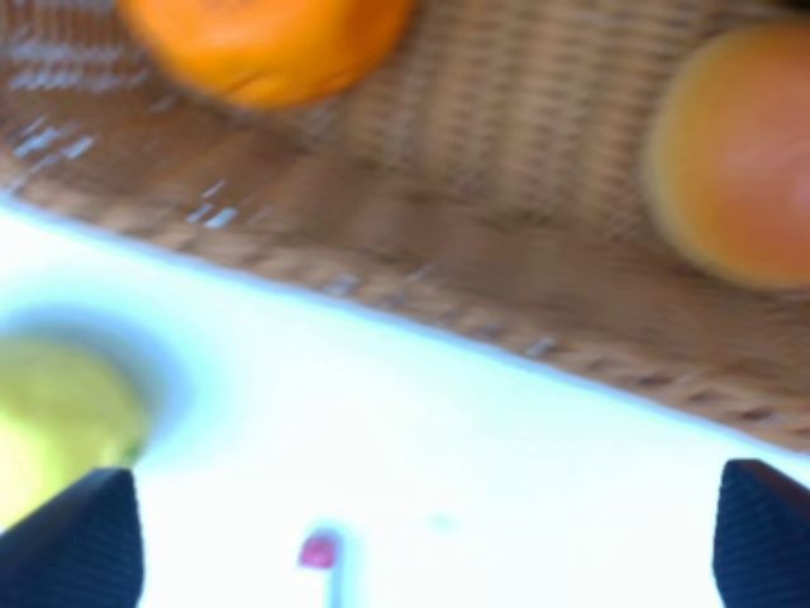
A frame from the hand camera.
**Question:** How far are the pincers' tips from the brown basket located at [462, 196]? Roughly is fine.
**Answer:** approximately 6 inches

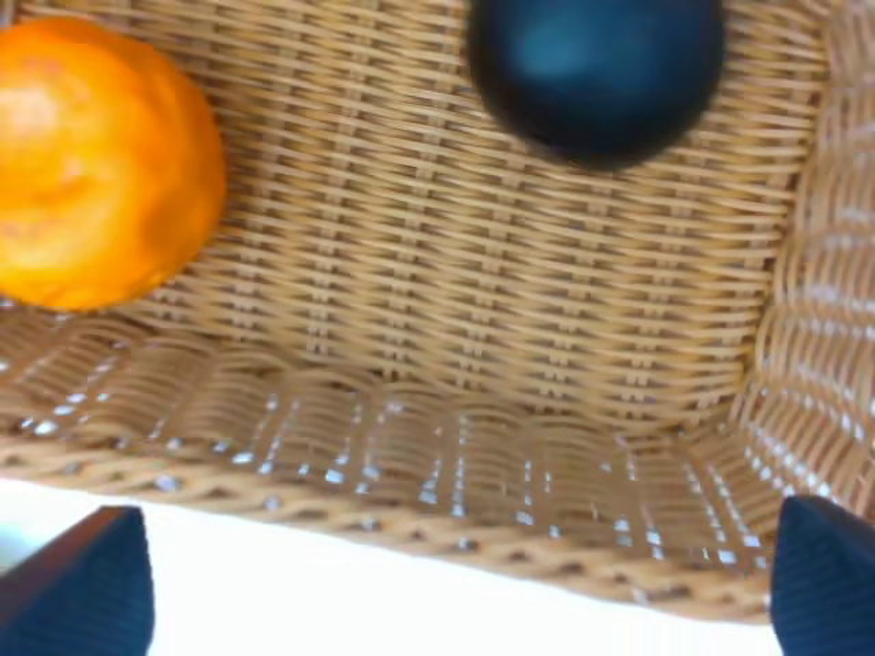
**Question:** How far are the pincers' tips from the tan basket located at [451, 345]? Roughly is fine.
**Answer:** approximately 6 inches

